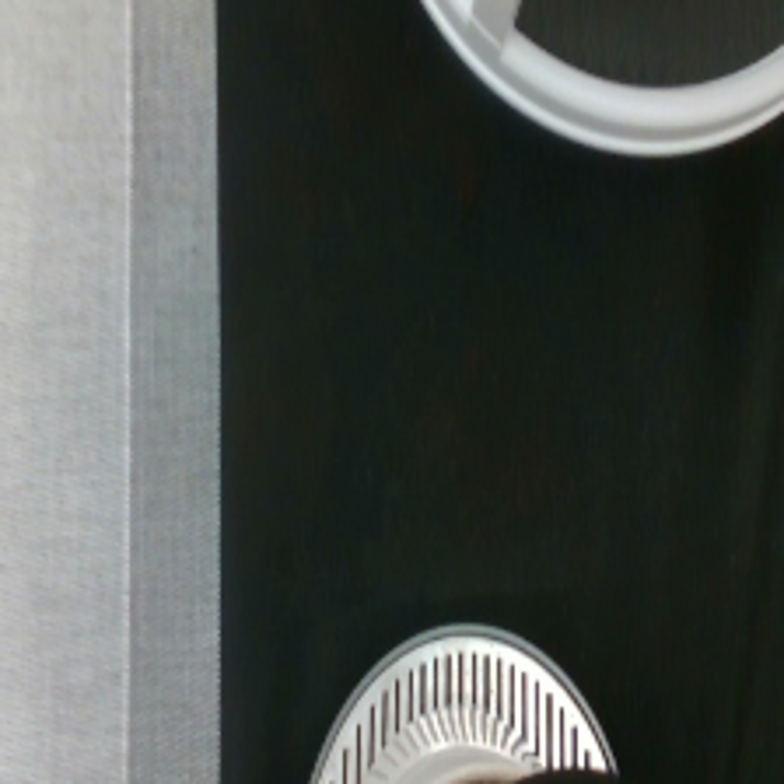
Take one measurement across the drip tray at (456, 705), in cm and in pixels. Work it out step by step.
True span ~ 10.7 cm
Edges: (348, 705), (586, 705)
Span in pixels = 586 - 348 = 238 px
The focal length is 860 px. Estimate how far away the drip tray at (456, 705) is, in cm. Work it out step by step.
Depth = focal length * true span / span in pixels = 860 * 10.7 / 238 = 38.7 cm
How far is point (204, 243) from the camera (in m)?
0.421
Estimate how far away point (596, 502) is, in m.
0.422
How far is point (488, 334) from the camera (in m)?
0.427
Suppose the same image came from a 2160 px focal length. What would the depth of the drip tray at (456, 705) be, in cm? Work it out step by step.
Depth = focal length * true span / span in pixels = 2160 * 10.7 / 238 = 97.1 cm
